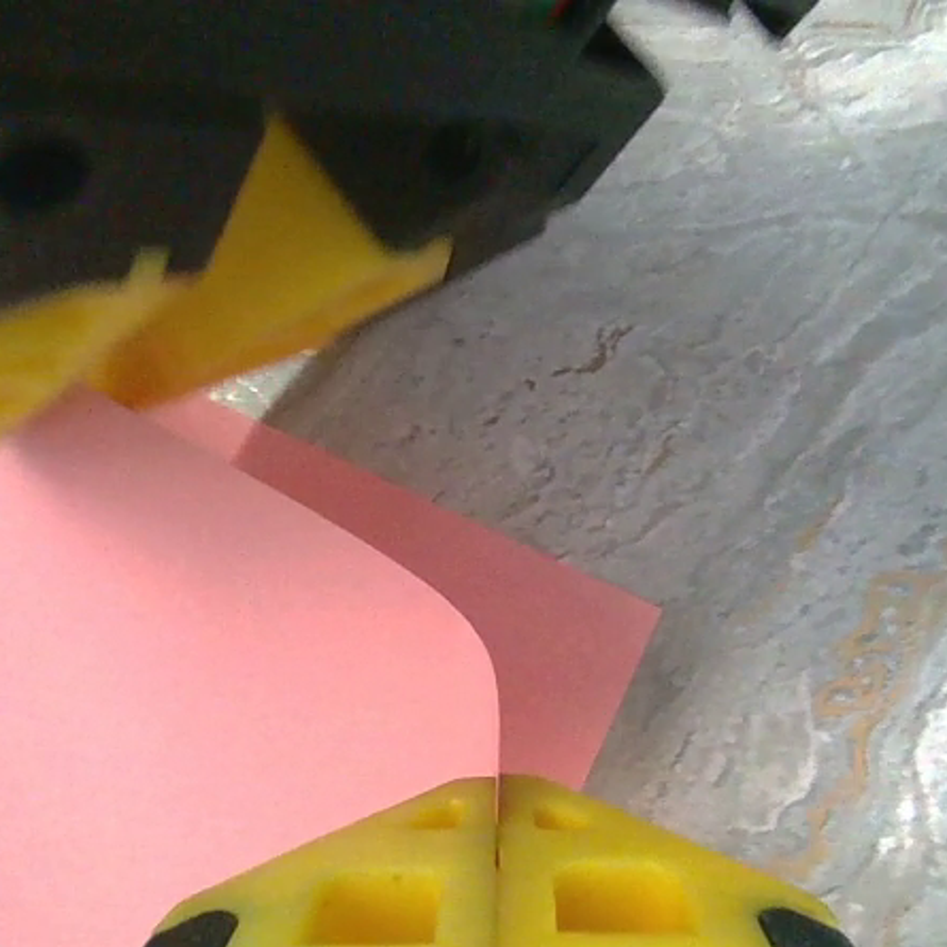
Prompt: Sideways move to line up with the pink paper at (x=98, y=675), please.
Response: 6.1 centimetres to the left

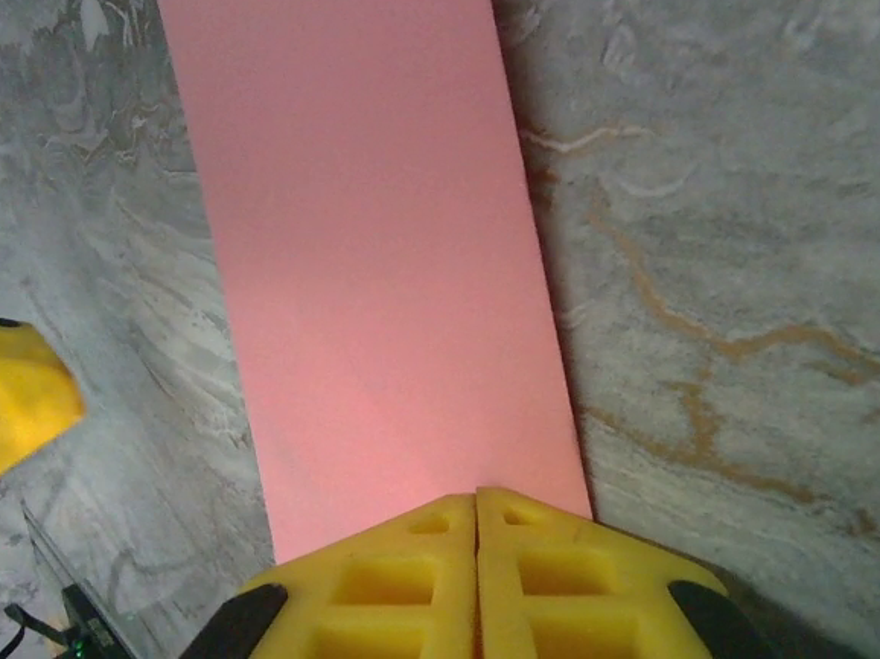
Prompt: Sideways move to line up with the pink paper at (x=337, y=57), please.
Response: 2.3 centimetres to the left

